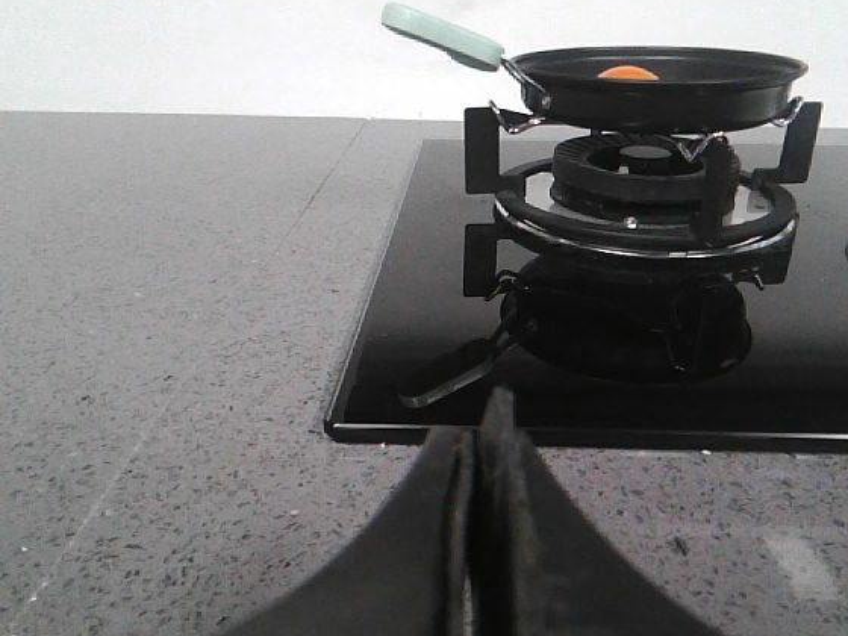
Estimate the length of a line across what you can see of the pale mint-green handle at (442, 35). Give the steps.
Actual size ~ 6.2 cm
Endpoints: (384, 11), (501, 61)
Apparent size = sqrt((501 - 384)**2 + (61 - 11)**2) = 127 px
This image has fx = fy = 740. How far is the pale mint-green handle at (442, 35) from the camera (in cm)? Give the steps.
Distance from the camera = focal length * actual size / apparent size = 740 * 6.2 / 127 = 36.1 cm
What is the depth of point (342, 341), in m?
0.311
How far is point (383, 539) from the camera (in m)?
0.076
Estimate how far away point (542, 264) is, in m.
0.377
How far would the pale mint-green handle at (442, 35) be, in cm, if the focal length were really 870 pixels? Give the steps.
Distance from the camera = focal length * actual size / apparent size = 870 * 6.2 / 127 = 42.5 cm
